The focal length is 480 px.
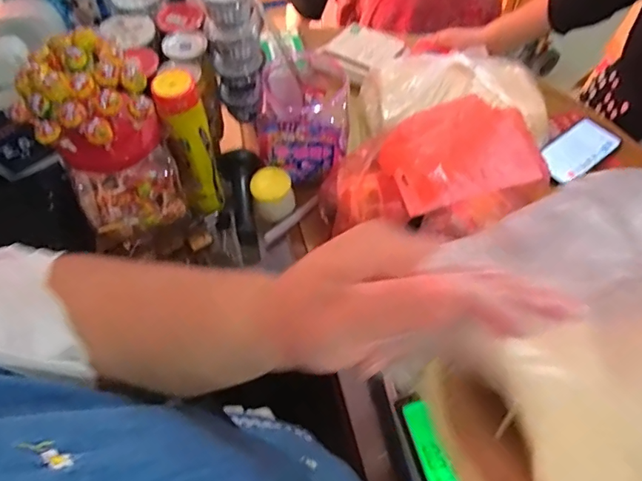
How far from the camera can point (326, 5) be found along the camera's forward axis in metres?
1.974

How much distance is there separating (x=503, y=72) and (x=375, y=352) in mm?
730

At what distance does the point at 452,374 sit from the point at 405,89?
633 millimetres

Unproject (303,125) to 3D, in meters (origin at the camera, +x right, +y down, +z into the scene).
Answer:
(-0.029, -0.177, 0.737)

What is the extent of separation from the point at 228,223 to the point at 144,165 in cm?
14.8

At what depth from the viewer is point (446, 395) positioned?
0.855 feet

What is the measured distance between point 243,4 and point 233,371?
21.33 inches

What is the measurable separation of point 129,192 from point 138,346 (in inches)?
16.98

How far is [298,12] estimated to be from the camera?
6.373 feet

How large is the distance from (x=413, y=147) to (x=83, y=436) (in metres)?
0.529

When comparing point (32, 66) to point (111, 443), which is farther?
point (32, 66)

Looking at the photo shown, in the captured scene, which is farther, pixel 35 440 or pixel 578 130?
pixel 578 130

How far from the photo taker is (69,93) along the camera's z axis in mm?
470

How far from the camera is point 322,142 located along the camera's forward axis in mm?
678

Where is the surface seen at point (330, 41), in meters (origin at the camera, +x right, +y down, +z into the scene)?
(0.017, -0.391, 0.945)

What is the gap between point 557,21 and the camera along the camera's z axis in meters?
0.871

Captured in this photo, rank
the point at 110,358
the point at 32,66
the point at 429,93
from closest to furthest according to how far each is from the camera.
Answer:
the point at 110,358 < the point at 32,66 < the point at 429,93

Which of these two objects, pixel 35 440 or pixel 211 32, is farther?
pixel 211 32

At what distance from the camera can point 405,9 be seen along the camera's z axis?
3.604 ft

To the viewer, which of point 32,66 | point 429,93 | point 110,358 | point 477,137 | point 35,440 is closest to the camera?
point 35,440

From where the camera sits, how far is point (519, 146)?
0.660 metres

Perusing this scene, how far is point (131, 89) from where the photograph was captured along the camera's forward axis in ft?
1.682

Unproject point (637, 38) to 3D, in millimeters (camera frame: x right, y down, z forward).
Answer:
(524, -334, 815)
